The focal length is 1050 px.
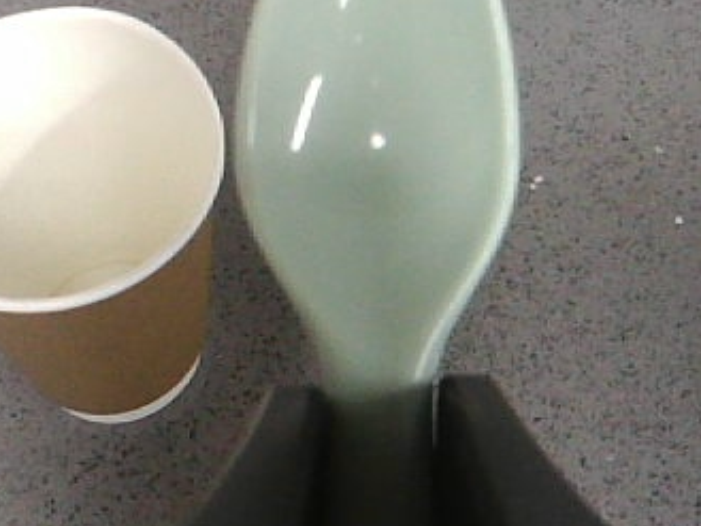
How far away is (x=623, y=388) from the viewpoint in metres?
0.377

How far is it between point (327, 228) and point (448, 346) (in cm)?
26.3

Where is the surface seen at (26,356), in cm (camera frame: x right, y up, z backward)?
(-8.7, -2.5, -28.7)

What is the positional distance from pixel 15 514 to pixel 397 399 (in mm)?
268

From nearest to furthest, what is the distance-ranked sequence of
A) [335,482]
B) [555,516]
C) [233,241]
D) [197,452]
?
1. [555,516]
2. [335,482]
3. [197,452]
4. [233,241]

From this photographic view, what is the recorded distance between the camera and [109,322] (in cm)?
26.0

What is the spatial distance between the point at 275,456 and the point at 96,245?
0.268m

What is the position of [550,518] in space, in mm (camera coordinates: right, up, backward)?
(17, -21, -88)

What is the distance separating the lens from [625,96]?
435mm

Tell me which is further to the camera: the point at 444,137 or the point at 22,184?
the point at 22,184

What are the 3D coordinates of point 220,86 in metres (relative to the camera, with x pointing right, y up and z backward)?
(-0.054, 0.073, -0.427)

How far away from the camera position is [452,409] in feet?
0.356

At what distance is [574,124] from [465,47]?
31.8 centimetres

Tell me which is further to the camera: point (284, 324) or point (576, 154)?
point (576, 154)

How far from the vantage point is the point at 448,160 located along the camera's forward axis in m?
0.123

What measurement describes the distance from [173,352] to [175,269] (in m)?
0.061

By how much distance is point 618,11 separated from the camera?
45.6 cm

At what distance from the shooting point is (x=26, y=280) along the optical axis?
337 millimetres

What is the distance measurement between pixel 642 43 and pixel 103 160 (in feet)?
0.819

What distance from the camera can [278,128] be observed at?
0.124 metres

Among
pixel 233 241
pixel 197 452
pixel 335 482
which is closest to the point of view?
pixel 335 482

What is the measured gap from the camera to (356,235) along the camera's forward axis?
0.123 metres
